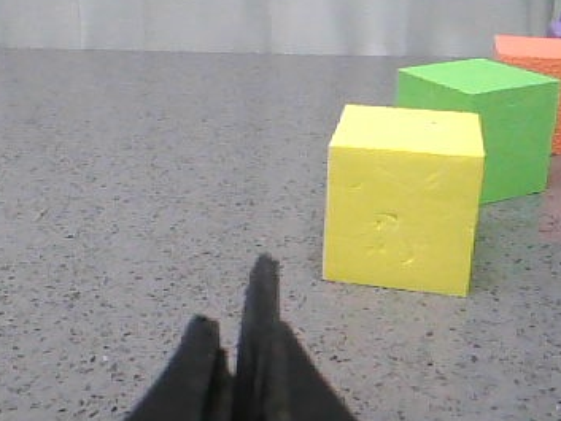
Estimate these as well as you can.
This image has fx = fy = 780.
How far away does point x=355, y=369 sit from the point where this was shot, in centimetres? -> 27.5
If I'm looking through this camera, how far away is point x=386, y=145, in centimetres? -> 30.8
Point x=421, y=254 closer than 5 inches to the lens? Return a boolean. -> false
